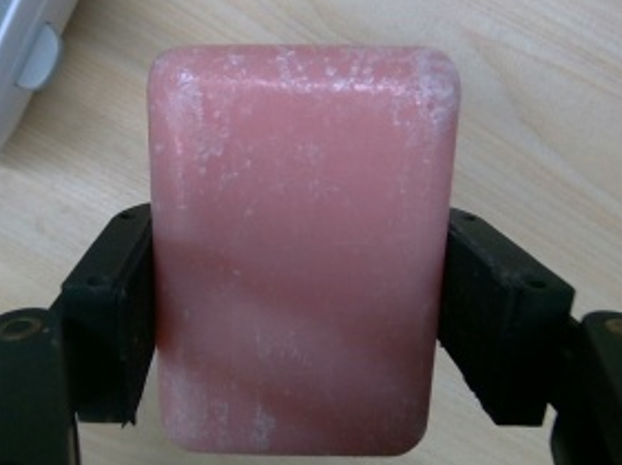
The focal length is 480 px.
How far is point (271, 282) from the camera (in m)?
0.083
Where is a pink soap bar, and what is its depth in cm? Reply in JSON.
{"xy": [304, 133], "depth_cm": 7.7}
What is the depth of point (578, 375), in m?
0.065
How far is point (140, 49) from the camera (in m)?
0.183
